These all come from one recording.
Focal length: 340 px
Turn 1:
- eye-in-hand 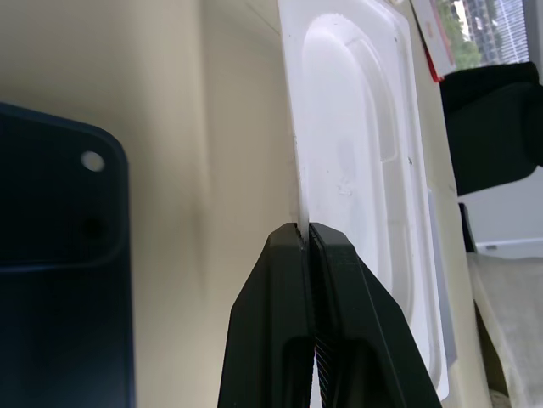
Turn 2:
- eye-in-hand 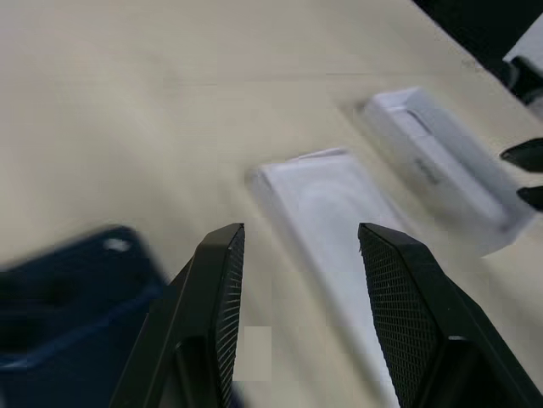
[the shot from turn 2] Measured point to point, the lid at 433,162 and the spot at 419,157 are 12 mm apart.
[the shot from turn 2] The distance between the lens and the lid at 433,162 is 303 mm.
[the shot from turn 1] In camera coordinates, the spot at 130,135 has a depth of 117 mm.
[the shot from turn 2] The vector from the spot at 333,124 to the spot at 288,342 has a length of 198 mm.
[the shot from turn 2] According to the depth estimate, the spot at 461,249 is 280 mm from the camera.
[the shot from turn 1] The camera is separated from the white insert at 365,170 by 171 mm.
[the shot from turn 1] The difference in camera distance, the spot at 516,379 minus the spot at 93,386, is 426 mm.
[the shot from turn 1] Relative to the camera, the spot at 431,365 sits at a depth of 166 mm.
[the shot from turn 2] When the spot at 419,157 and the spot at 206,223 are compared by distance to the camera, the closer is the spot at 206,223.
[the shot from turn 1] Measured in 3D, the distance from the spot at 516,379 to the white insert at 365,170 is 564 mm.
